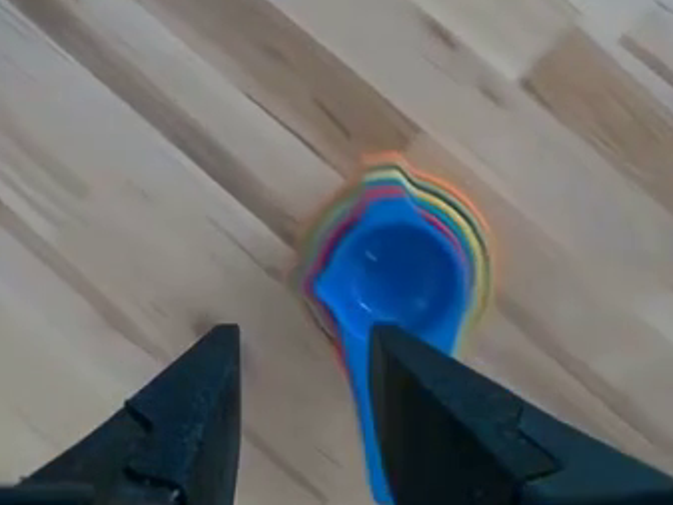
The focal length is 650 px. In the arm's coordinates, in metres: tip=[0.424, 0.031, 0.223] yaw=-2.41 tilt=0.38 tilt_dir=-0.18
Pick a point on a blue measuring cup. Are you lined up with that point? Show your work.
Blue measuring cup: at (390, 280)
Going straight down, the gripper lands at: (369, 261)
Error right in the picture ≈ 0.008 m
Error up in the picture ≈ -0.007 m
Picture right, in the arm's axes = (cos(yaw), sin(yaw)) = (cos(-2.41), sin(-2.41)) = (-0.744, -0.668)
Picture up, in the arm's axes = (-sin(yaw), cos(yaw)) = (0.668, -0.744)
Move = error right × picture right + error up × picture up = 0.008 × (-0.744, -0.668) + (-0.007) × (0.668, -0.744) = (-0.011, 0.000) m
Goal = tip + move = (0.424, 0.031) + (-0.011, 0.000) = (0.413, 0.031) m
Length of the move = √((-0.011)² + 0.000²) = 0.011 m
Lined up (within 0.02 m)? 0.011 < 0.02, so yes
